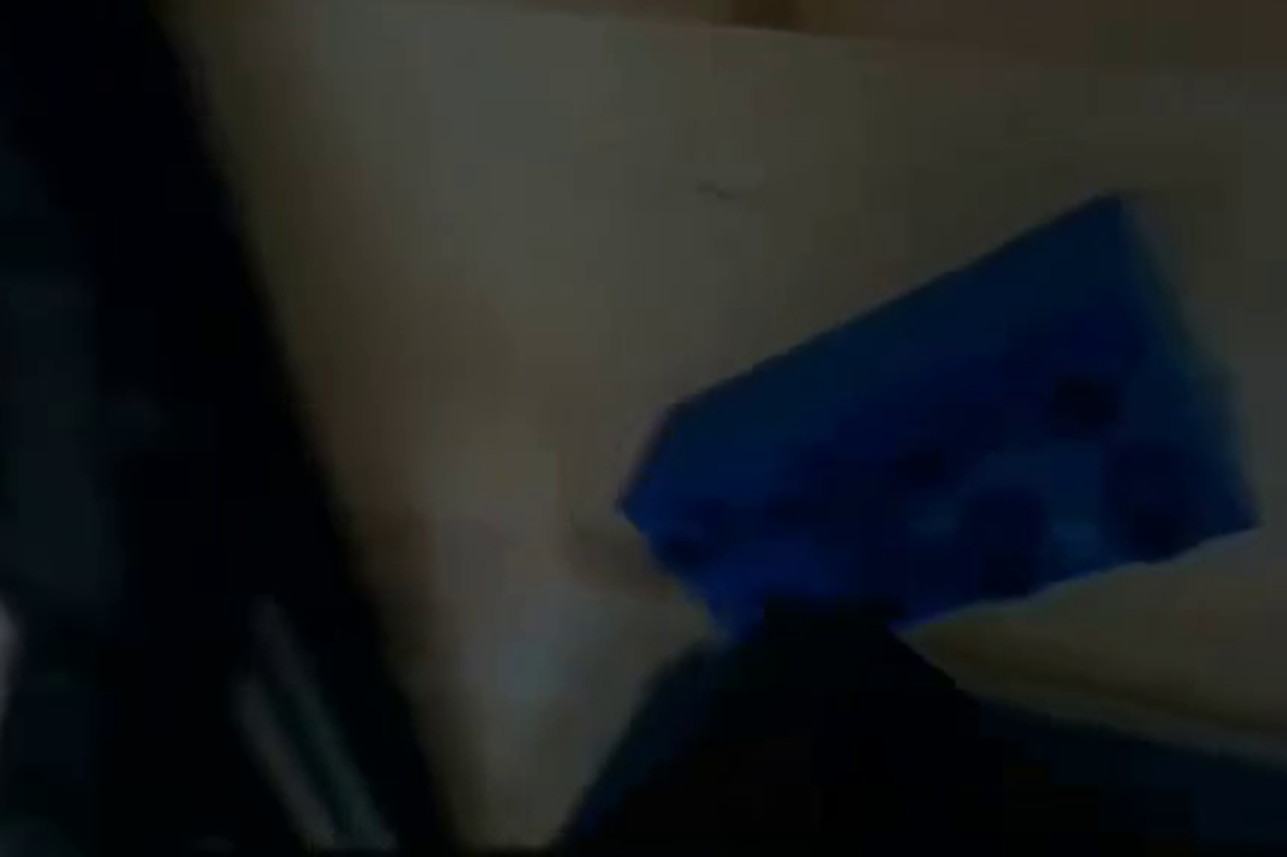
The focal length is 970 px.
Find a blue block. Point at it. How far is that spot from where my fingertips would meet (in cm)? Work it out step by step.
Where the fingertips would meet: at (812, 640), depth: about 11.0 cm
Blue block: at (971, 452), depth: about 10.2 cm
Forward = object depth - fingertip depth = 10.2 - 11.0 = -0.8 cm
Right of the fingertips: about 1.6 cm
Down from the fingertips: about -2.1 cm
Total distance = sqrt(forward^2 + right^2 + down^2) = sqrt((-0.8)^2 + 1.6^2 + (-2.1)^2) = 2.8 cm
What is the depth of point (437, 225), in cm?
12.4
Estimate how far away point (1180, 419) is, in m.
0.095
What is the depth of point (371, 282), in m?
0.134
